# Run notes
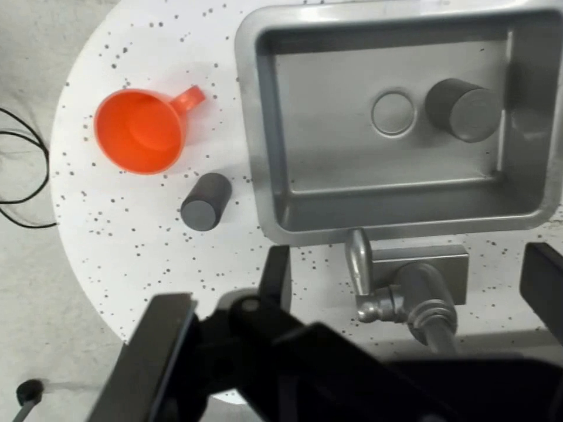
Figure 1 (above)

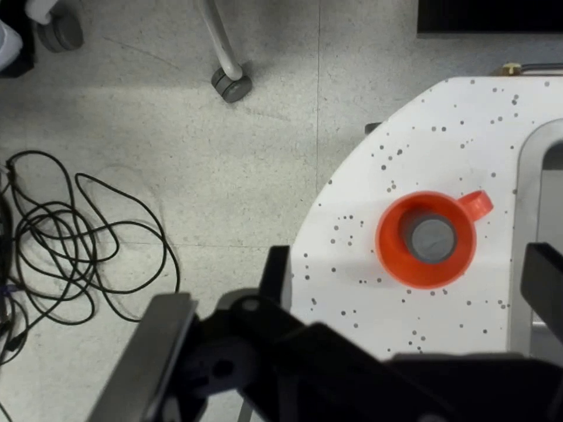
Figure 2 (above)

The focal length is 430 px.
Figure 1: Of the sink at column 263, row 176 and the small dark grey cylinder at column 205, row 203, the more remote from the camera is the sink.
